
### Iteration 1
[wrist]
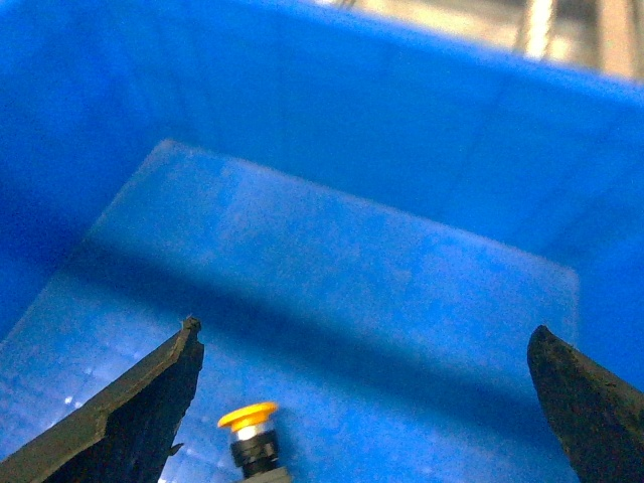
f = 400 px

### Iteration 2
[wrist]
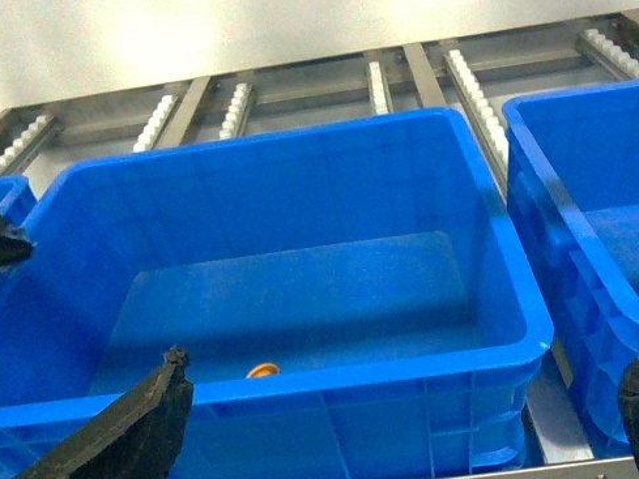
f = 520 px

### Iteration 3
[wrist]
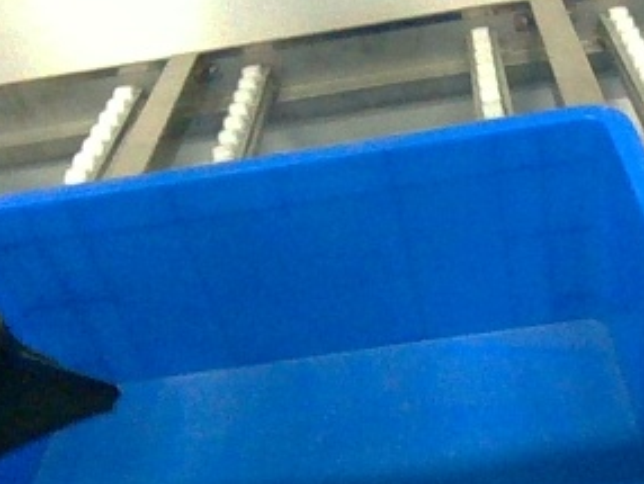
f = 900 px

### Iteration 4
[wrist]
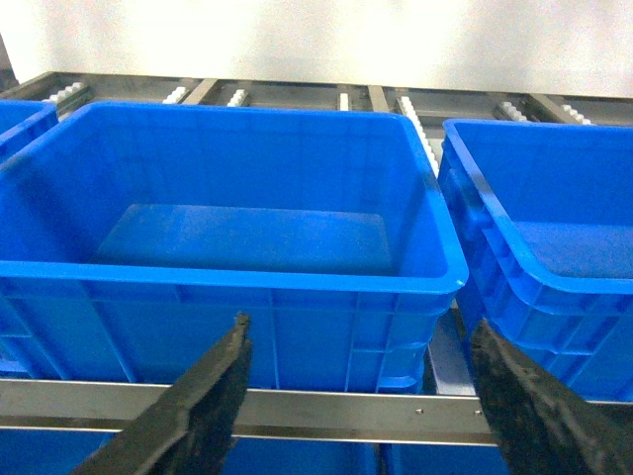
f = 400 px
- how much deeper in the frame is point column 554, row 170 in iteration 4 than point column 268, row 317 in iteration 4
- Depth difference is 25.9 centimetres.
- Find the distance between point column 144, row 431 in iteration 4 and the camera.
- 6.5 centimetres or so.
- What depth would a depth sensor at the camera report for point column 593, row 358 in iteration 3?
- Approximately 58.1 centimetres.
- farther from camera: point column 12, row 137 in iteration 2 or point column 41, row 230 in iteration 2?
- Point column 12, row 137 in iteration 2 is more distant.
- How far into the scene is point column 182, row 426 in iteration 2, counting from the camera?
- Estimated at 9.7 centimetres.
